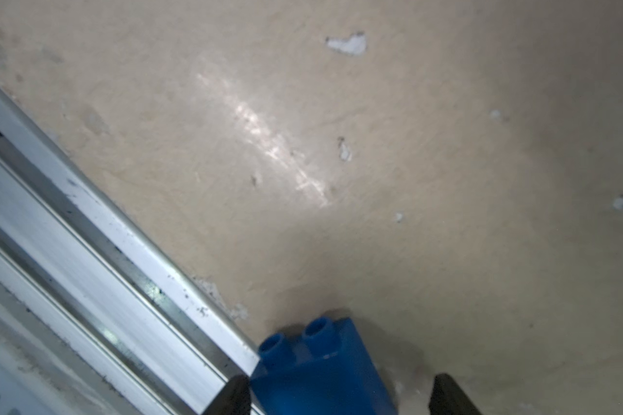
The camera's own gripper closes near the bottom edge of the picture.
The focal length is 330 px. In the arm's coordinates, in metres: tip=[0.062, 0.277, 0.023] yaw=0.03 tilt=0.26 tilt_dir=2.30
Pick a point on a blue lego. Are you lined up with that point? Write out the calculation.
Blue lego: pixel (318, 388)
Where the gripper would land: (337, 398)
Gap right in the picture ≈ -0.005 m
Gap up in the picture ≈ 0.005 m
Picture right, in the arm's axes = (cos(yaw), sin(yaw)) = (cos(0.03), sin(0.03)) = (1.000, 0.030)
Picture up, in the arm's axes = (-sin(yaw), cos(yaw)) = (-0.030, 1.000)
Move = gap right × picture right + gap up × picture up = -0.005 × (1.000, 0.030) + 0.005 × (-0.030, 1.000) = (-0.005, 0.005) m
Target = tip + move = (0.062, 0.277) + (-0.005, 0.005) = (0.057, 0.282) m
Length of the move = √((-0.005)² + 0.005²) = 0.007 m
Lined up (within 0.02 m)? 0.007 < 0.02, so yes
